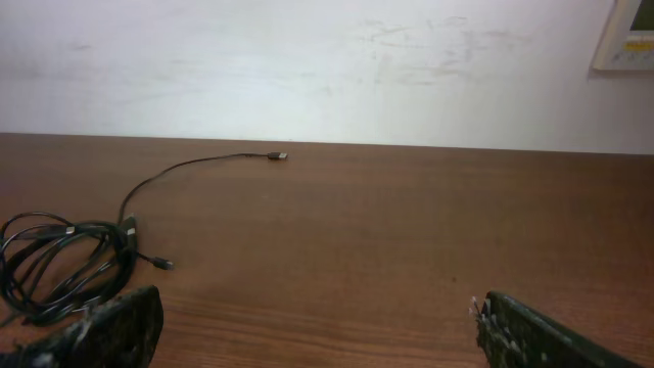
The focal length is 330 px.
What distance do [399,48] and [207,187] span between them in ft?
1.219

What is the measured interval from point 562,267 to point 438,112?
1.055 ft

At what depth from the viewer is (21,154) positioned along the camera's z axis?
0.609 metres

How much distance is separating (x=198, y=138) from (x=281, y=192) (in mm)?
286

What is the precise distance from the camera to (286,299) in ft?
1.014

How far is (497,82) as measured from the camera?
0.540 meters

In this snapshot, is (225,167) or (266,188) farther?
(225,167)

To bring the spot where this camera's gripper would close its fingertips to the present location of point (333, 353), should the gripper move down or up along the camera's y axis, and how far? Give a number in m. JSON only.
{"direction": "down", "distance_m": 0.099}

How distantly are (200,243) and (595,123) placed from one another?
25.31 inches

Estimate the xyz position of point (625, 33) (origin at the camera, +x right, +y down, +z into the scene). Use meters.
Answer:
(0.434, -0.217, 0.475)

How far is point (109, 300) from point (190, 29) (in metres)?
0.450

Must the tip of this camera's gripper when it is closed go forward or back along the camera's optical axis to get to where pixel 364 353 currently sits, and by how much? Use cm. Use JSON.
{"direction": "forward", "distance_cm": 16.6}

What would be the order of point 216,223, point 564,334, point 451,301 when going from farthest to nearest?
point 216,223 > point 451,301 > point 564,334

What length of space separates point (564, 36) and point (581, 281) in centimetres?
38.0

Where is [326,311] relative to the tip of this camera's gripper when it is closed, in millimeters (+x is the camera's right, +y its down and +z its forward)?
(2, 79, 202)

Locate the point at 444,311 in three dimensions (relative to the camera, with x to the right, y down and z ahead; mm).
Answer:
(107, 114, 294)

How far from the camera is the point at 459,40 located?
517mm

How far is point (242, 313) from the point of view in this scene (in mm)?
296

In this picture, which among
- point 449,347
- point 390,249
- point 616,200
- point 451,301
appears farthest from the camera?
point 616,200

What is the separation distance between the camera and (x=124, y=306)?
7.7 cm

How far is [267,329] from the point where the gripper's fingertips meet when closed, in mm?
212

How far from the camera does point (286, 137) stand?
0.638 metres

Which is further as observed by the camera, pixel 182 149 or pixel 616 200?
pixel 182 149

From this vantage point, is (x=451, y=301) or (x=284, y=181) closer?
(x=451, y=301)

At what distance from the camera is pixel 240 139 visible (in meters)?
0.652

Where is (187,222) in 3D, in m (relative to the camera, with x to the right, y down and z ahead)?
(-0.173, 0.049, 0.418)

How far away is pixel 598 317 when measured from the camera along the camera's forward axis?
285 millimetres
